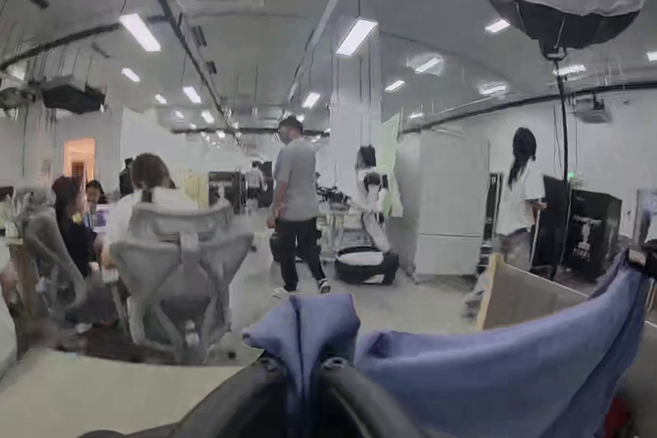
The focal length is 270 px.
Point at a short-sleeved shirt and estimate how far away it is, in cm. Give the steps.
Position in the image: (294, 167)
Edge pixels: (294, 140), (296, 221)
Size in the image = sqrt((296 - 294)**2 + (221 - 140)**2) = 81 px
True size ~ 68.0 cm
Distance = focal length * true size / size in the image = 270 * 68.0 / 81 = 226.7 cm
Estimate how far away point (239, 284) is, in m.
2.856
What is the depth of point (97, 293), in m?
1.150
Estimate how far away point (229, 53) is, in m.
5.530
